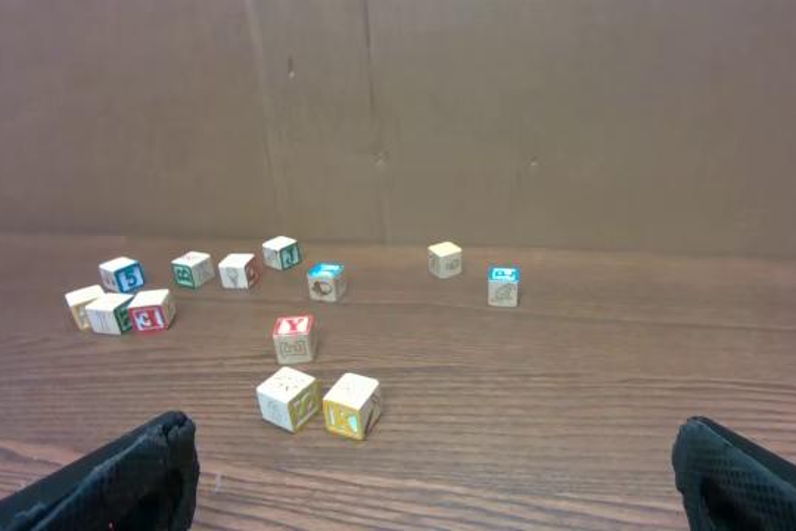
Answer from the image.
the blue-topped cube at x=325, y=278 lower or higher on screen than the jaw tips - higher
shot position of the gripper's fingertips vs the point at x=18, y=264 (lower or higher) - lower
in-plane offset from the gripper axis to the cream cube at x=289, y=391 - left: 4.4 inches and down: 5.9 inches
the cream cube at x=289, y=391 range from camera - 13.2 inches
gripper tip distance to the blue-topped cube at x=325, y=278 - 16.7 inches
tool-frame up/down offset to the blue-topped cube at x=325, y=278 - down: 5.9 inches
